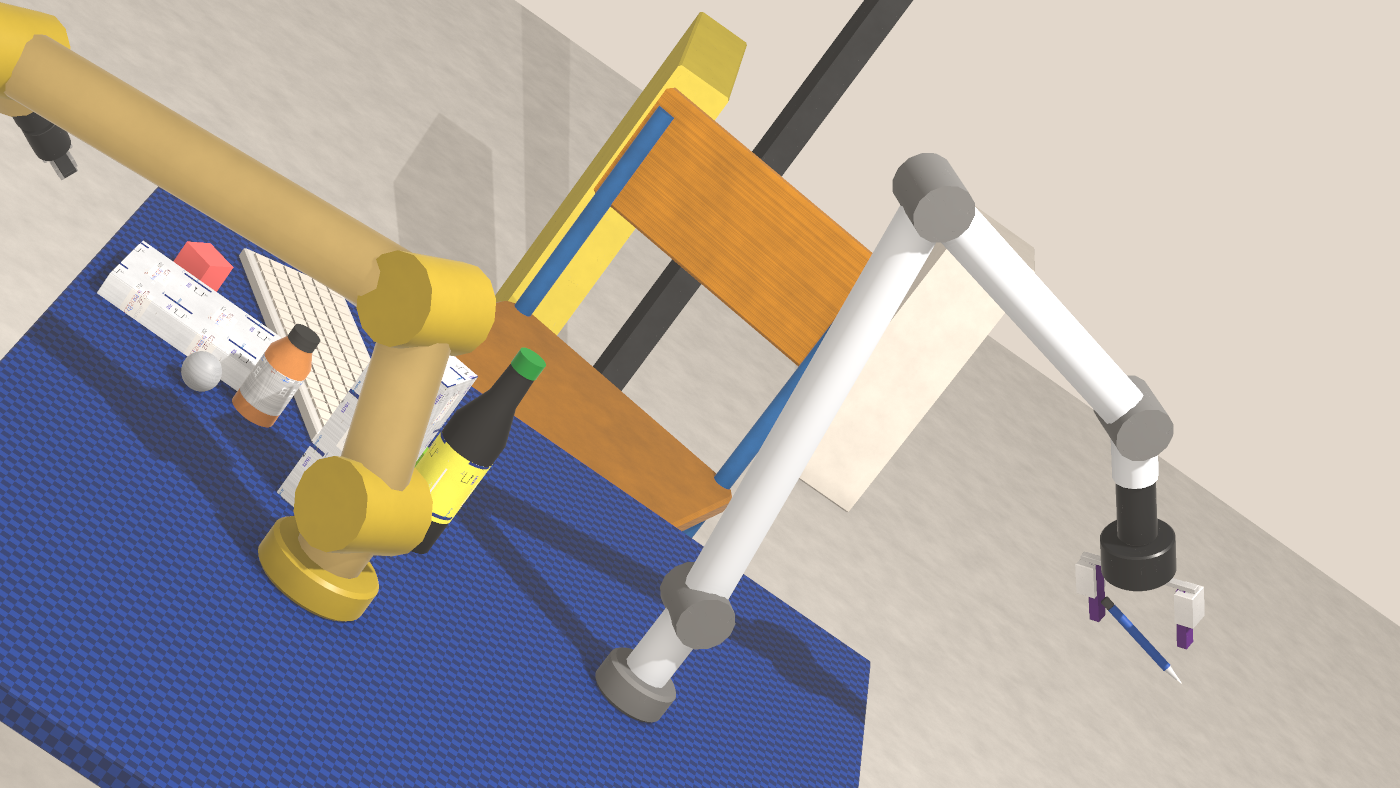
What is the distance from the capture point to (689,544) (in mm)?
3779

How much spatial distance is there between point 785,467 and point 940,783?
2446 mm

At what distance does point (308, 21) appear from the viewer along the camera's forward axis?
22.245 feet

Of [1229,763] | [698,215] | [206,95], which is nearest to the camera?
[698,215]

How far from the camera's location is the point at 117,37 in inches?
237.67

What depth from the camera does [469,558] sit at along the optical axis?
338.2cm

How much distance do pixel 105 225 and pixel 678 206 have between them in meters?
1.131

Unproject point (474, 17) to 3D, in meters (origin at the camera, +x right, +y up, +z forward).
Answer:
(-0.507, 0.847, 7.529)

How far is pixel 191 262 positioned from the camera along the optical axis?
3.486 metres

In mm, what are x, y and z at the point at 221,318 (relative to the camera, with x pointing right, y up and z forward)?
(-489, 77, 3418)

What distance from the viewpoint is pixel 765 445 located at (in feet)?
10.568

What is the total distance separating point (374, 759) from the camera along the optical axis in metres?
2.919

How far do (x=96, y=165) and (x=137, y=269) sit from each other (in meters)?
2.165

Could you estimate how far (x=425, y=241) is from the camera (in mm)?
6159

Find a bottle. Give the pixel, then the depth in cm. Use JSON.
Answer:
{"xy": [276, 377], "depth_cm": 330.9}

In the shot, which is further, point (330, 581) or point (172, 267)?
point (172, 267)

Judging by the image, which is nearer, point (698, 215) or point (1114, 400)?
point (1114, 400)

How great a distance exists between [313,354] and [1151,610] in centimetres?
381.4
